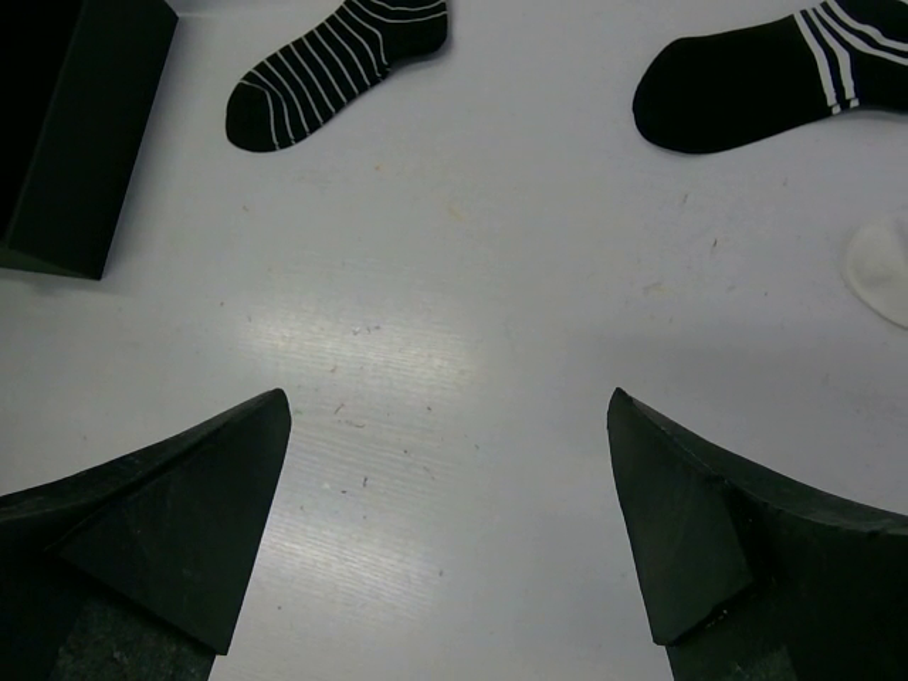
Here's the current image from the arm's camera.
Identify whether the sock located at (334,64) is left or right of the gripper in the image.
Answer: left
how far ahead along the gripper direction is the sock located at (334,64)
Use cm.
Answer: 35.7 cm
